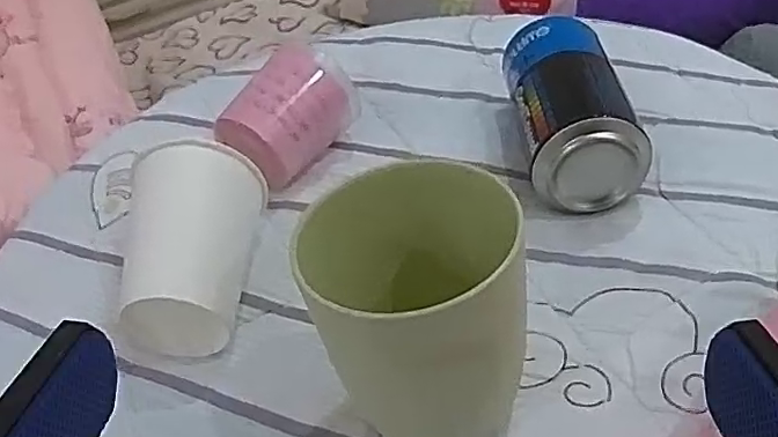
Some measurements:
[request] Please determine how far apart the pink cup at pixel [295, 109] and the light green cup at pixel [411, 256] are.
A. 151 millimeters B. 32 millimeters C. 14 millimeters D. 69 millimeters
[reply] A.
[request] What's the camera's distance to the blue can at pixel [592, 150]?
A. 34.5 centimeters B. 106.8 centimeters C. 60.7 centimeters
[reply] A.
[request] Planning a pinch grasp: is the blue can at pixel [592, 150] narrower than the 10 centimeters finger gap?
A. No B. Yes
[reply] B.
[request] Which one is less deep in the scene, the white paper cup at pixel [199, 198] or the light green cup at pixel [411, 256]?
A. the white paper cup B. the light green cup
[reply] B.
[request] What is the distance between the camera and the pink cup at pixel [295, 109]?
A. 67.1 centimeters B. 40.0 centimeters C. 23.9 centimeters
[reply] B.
